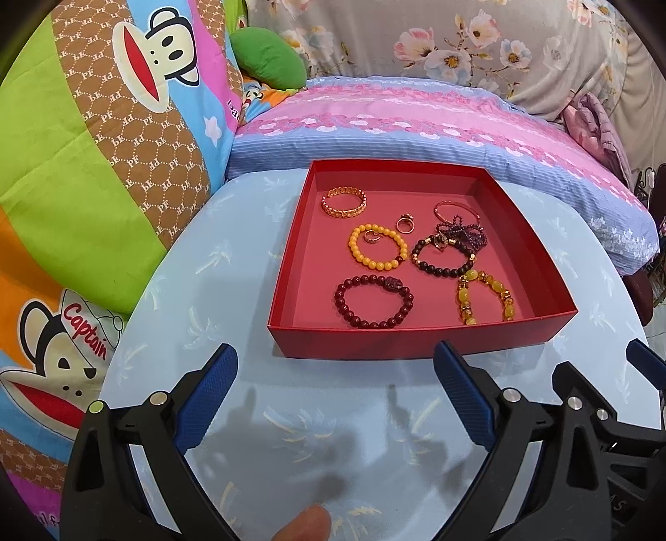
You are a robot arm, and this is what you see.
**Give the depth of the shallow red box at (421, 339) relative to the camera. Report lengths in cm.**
15.3

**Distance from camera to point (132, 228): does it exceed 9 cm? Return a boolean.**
True

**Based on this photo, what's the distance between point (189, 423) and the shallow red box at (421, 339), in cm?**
13.7

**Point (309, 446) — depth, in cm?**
14.4

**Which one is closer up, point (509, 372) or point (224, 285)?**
point (509, 372)

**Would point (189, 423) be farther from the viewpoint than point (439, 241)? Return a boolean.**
False

